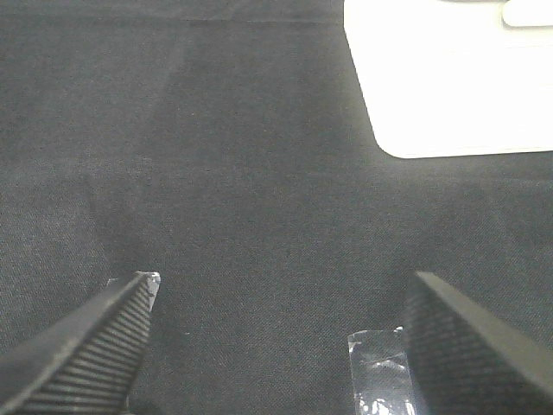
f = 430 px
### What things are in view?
A dark cloth, a white object with a rounded corner, two ridged gripper fingers, and shiny clear pieces near the fingers.

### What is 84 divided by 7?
It's 12

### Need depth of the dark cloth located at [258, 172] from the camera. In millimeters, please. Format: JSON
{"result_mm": 472}

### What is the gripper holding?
Nothing between its fingers

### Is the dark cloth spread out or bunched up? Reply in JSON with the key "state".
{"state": "spread out"}

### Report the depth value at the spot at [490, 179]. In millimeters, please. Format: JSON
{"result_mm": 460}

